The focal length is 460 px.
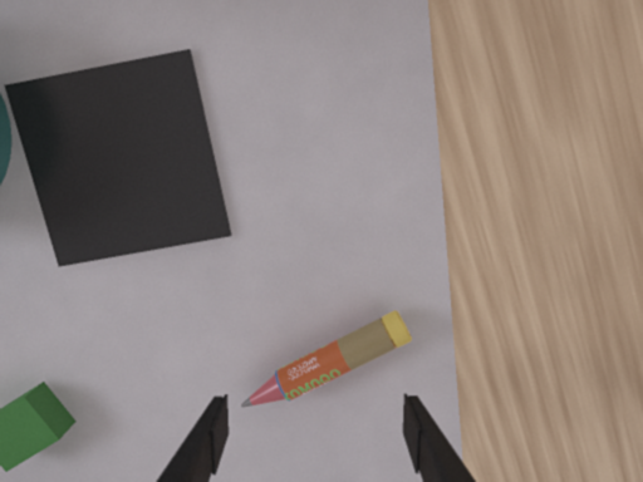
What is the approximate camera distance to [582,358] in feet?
0.785

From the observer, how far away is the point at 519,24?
0.208m

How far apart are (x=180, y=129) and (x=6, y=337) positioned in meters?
0.142

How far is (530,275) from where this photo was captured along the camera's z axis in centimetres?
23.1

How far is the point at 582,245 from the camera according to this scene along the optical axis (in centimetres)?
22.8

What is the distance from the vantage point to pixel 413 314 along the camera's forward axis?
23.4 cm

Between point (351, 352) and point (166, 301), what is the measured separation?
0.317 feet

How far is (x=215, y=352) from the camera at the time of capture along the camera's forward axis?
9.39 inches

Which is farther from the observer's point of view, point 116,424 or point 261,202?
point 116,424

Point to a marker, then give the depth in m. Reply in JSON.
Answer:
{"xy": [333, 360], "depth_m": 0.221}

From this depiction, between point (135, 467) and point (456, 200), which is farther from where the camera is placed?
point (135, 467)

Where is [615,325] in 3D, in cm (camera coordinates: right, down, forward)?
(15.1, 4.4, 23.6)

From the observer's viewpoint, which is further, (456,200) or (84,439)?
(84,439)

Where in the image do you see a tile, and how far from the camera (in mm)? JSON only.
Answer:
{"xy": [121, 157], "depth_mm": 217}

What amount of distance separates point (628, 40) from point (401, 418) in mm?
213

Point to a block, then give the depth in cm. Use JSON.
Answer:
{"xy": [32, 426], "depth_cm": 22.9}

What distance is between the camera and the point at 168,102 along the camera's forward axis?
0.696 ft

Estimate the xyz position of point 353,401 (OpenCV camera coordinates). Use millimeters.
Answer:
(17, 85, 243)

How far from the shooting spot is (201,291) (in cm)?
23.2

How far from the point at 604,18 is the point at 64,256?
278mm
